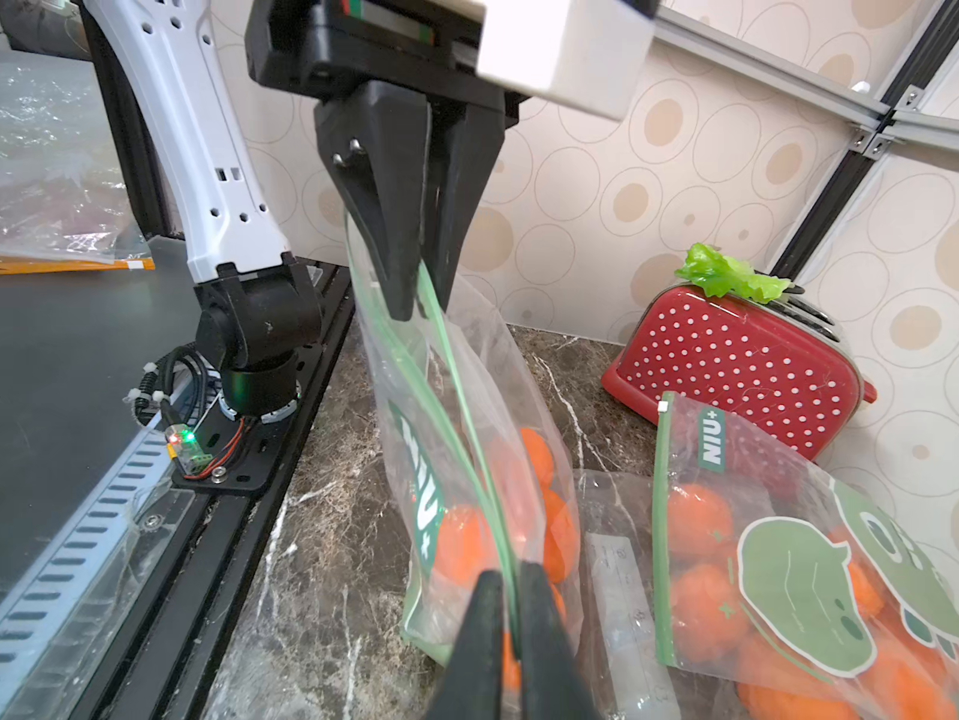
Looking at a transparency of this image from its reverse side, is the orange near column 697, row 508 to the right or left? Answer in JSON.

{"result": "left"}

For the part of the bag near column 805, row 606 to be deleted by the crop, which half of the frame should be trimmed off, right or left? Answer in JSON.

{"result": "right"}

In top-left-origin pixel coordinates, is the y of the green zip strip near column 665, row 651 minus the y of the orange near column 697, row 508 negative or positive? Answer in JSON.

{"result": "positive"}

Suppose the orange near column 697, row 508 gets bumped rightward in the photo. Does that move it toward the centre? Answer in JSON.

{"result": "no"}

Would swinging the camera left bring the green zip strip closer to the middle of the image? Answer in JSON.

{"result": "no"}

